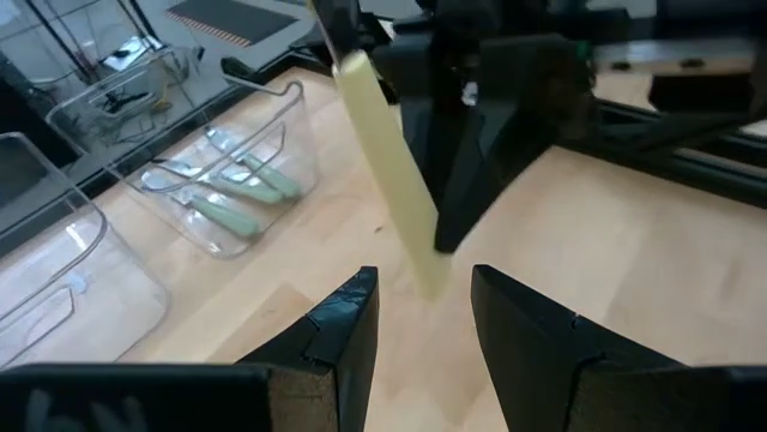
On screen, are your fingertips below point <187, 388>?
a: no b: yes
a
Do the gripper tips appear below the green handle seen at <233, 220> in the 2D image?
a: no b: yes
b
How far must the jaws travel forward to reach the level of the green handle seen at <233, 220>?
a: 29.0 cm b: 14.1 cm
a
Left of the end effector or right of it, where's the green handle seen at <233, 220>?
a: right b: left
b
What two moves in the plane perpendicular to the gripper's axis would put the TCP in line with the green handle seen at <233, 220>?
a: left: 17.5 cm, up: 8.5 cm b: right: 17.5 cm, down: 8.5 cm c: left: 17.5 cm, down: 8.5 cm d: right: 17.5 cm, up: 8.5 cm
c
